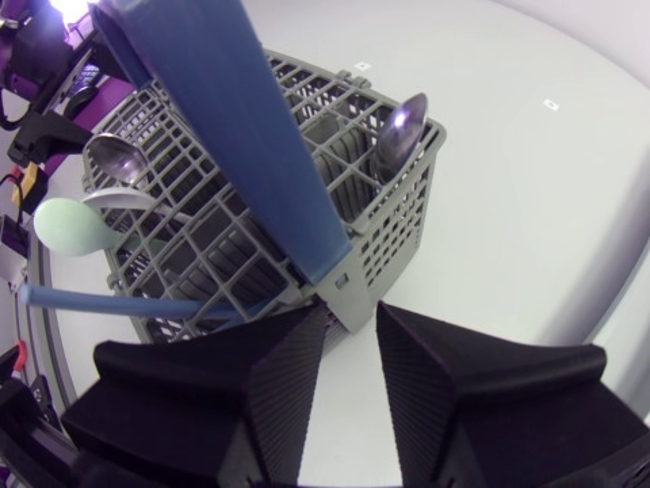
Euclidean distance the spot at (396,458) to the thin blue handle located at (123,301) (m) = 0.179
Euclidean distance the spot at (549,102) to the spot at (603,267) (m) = 0.205
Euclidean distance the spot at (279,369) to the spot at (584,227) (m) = 0.267
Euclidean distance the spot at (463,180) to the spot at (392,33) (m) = 0.284
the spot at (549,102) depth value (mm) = 257
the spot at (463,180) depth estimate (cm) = 23.7
